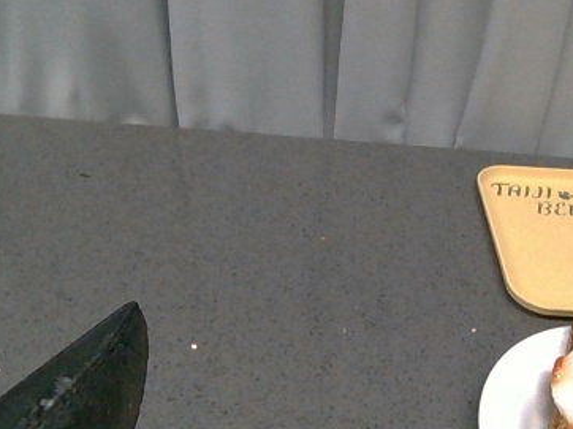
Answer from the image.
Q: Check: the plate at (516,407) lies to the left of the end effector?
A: No
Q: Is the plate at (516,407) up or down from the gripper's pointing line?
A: Go down.
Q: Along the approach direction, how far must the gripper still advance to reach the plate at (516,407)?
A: I'd say 21 cm.
